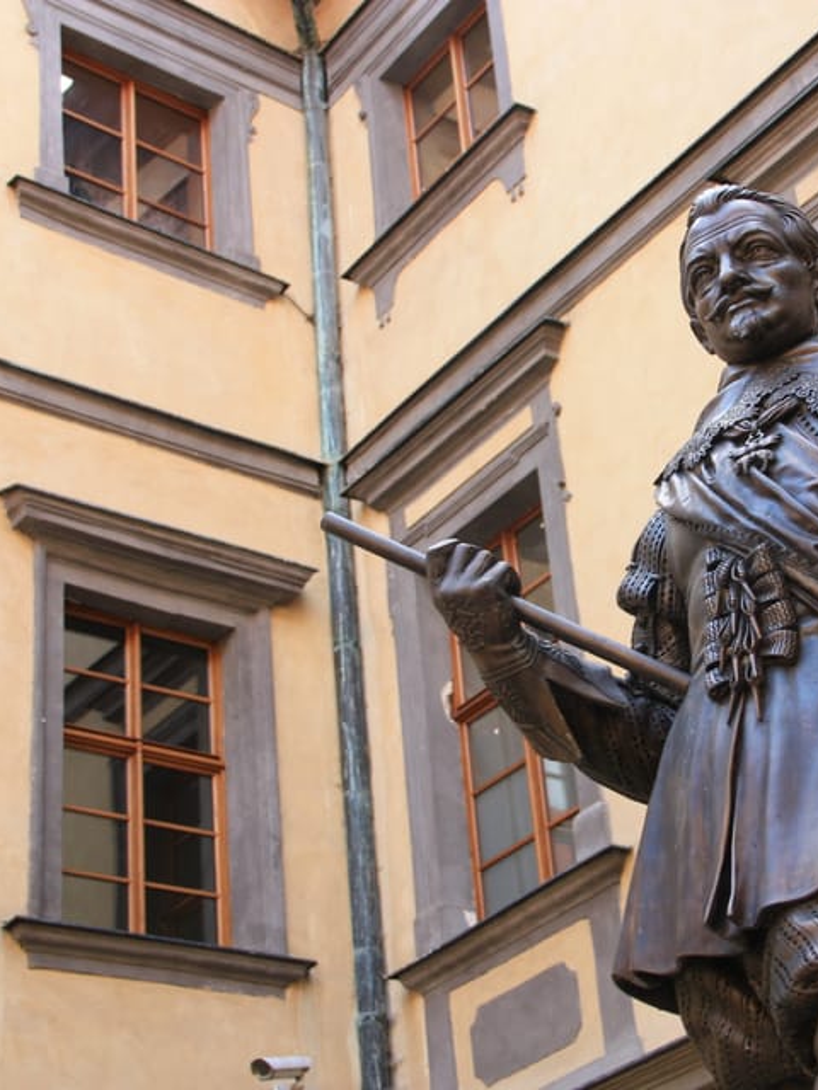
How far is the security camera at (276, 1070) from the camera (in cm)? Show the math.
Edges: (249, 1067), (312, 1067)
Physical span ≈ 24.0 cm
Apparent span = 312 − 249 = 63 px
Focal length ≈ 2270 px
Distance from the camera = focal length × physical span ÷ apparent span = 2270 × 24.0 ÷ 63 = 864.8 cm
